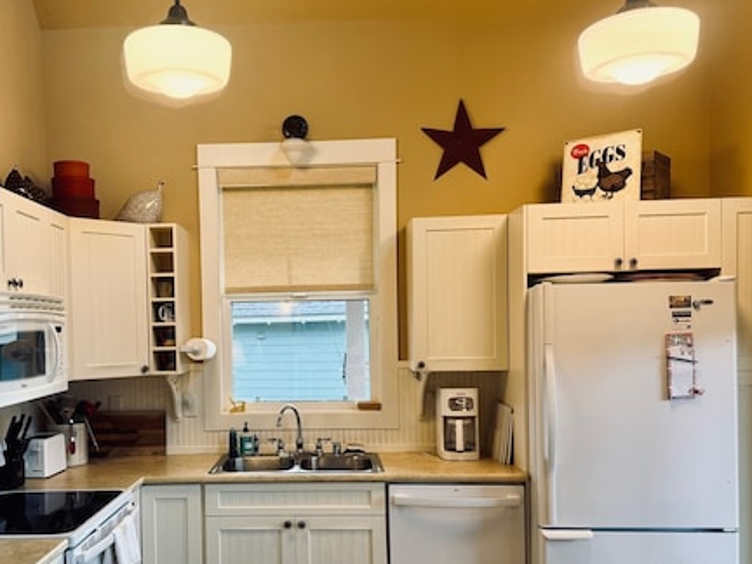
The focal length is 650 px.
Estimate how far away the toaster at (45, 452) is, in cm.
300.6
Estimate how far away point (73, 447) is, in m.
3.248
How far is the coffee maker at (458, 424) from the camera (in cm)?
320.5
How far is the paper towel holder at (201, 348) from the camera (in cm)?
340.2
